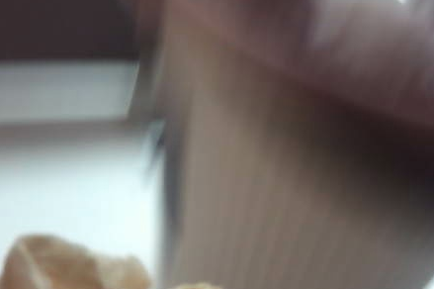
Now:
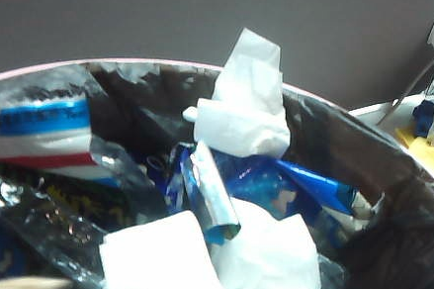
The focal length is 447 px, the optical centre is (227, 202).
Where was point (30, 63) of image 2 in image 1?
out of view
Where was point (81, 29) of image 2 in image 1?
out of view
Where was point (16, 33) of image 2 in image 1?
out of view
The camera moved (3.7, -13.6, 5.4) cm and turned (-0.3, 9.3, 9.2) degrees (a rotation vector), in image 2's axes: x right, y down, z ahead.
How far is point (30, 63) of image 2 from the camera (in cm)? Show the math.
In image 1: out of view, so can't triangulate
Depth ≈ 41.4 cm
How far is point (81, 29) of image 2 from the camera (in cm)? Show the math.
In image 1: out of view, so can't triangulate
Depth ≈ 42.1 cm
